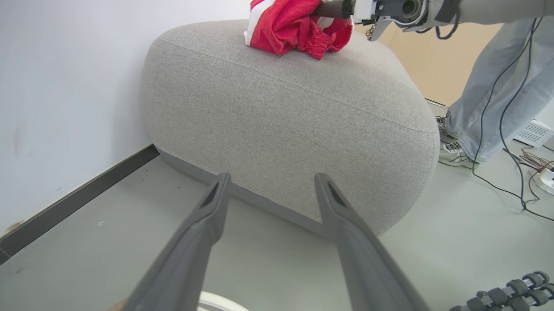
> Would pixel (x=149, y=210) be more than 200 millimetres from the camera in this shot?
Yes
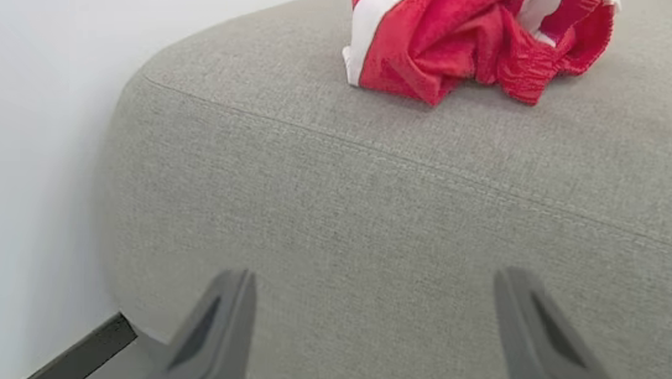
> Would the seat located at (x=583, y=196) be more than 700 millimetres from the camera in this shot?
No
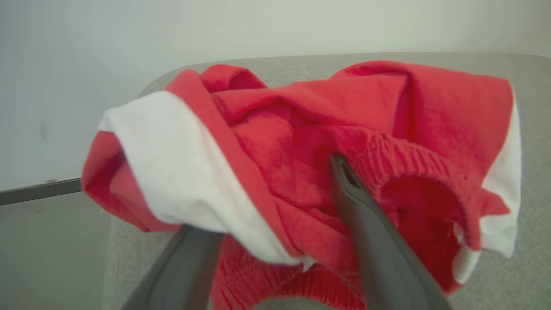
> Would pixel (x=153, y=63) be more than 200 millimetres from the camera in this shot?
Yes
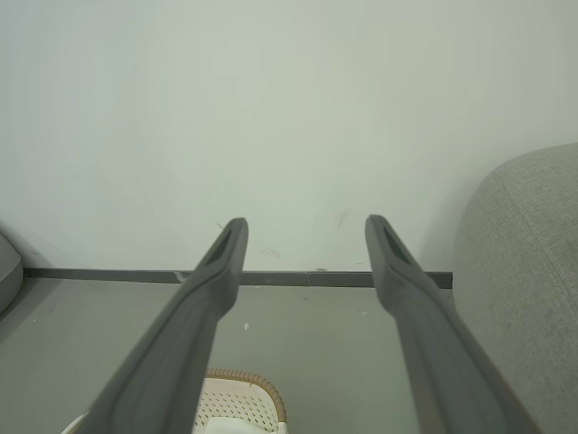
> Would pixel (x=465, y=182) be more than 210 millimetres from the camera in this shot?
Yes
